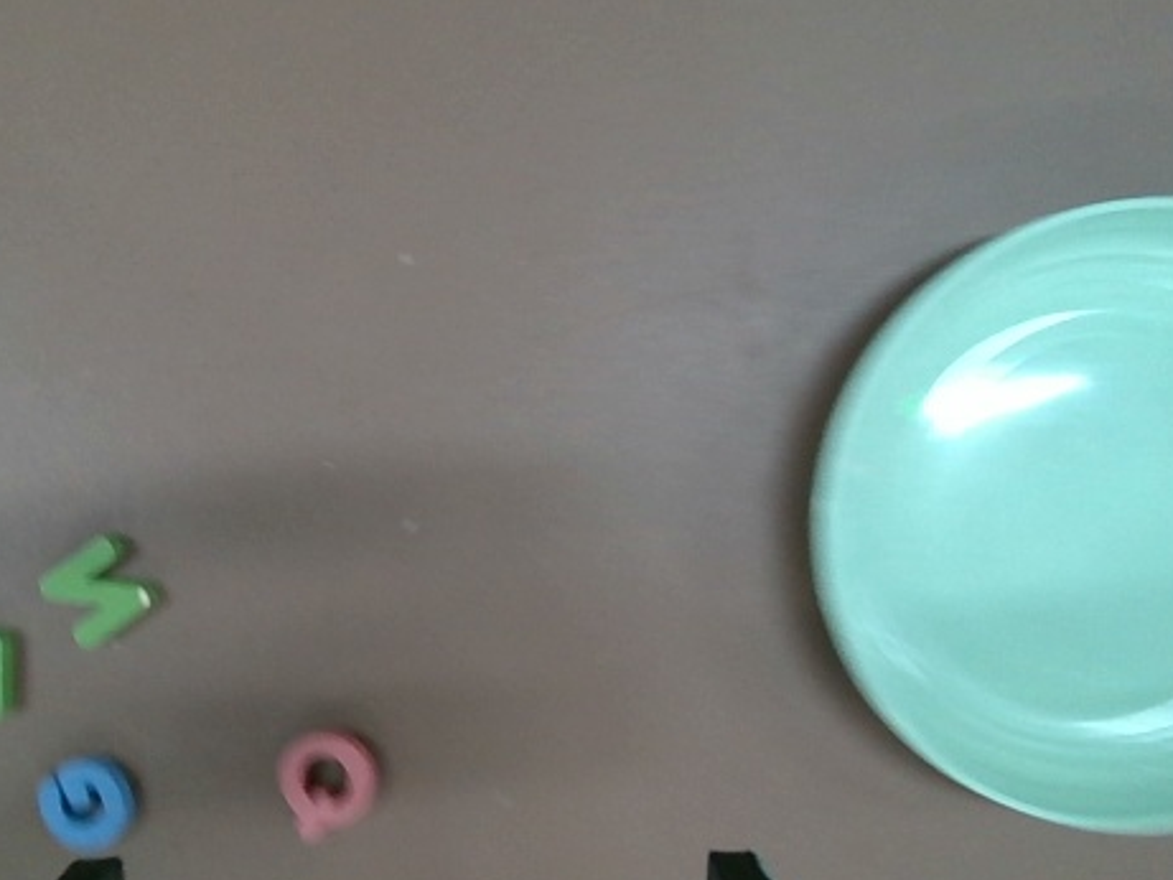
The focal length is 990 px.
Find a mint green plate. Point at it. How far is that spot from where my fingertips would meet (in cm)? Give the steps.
Where the fingertips would meet: pixel (416, 871), depth ≈ 16.4 cm
Mint green plate: pixel (1049, 527), depth ≈ 32.5 cm
Forward = object depth - fingertip depth = 32.5 - 16.4 = 16.1 cm
Right of the fingertips ≈ 19.9 cm
Down from the fingertips ≈ -5.5 cm
Total distance = sqrt(forward^2 + right^2 + down^2) = sqrt(16.1^2 + 19.9^2 + (-5.5)^2) = 26.2 cm
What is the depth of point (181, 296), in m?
0.342
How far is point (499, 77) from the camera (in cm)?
33.0
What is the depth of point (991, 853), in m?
0.338
